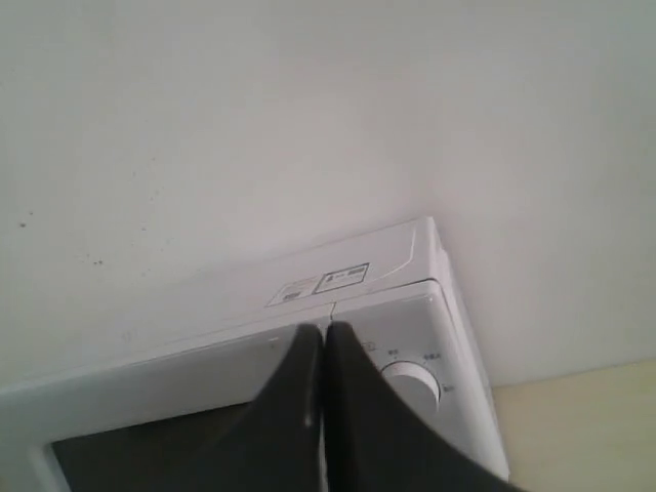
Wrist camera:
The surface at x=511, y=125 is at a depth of 59 cm.
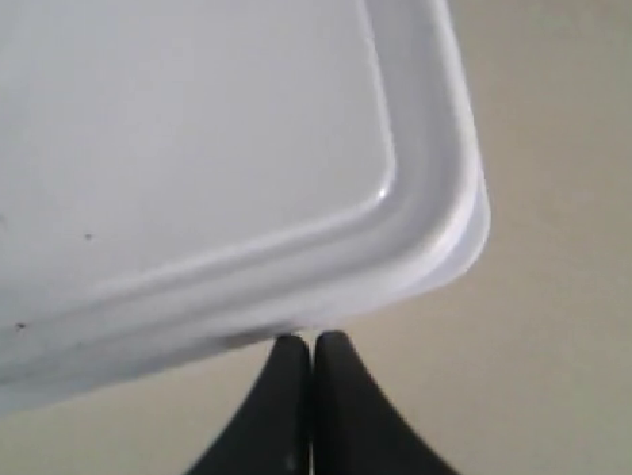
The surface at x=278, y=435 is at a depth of 8 cm.
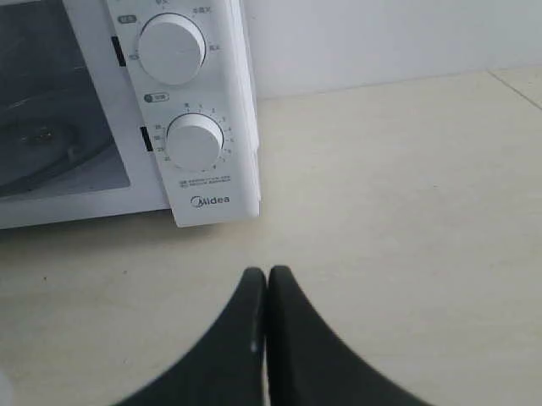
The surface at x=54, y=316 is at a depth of 35 cm.
